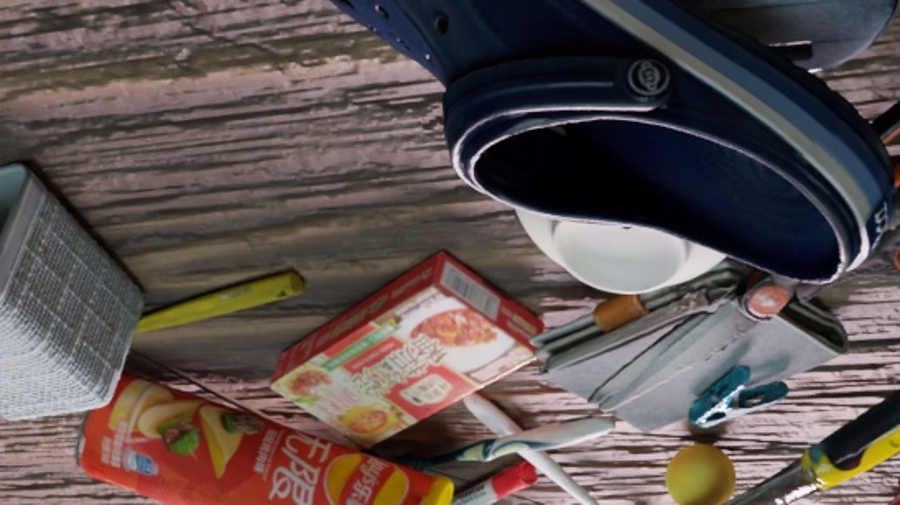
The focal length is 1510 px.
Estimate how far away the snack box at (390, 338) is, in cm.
83.2
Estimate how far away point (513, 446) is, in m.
0.876
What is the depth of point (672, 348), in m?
0.750
